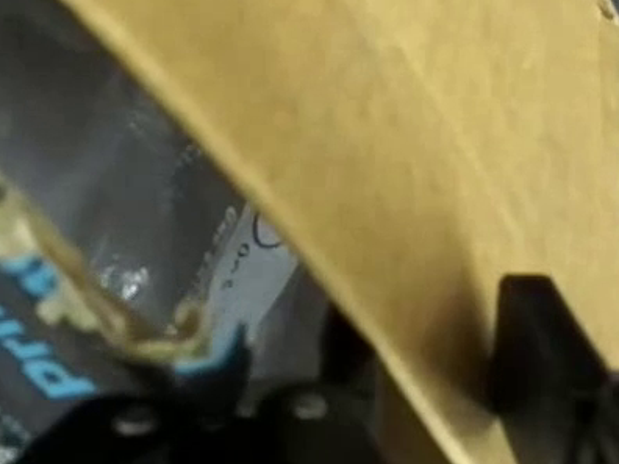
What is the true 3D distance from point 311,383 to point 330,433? That's roughly 0.5 inches.
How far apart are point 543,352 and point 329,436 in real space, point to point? Straight line: 1.7 inches.
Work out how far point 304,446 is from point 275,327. Roughly 1.3 inches in a straight line.
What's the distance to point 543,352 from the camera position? 6.0 inches.
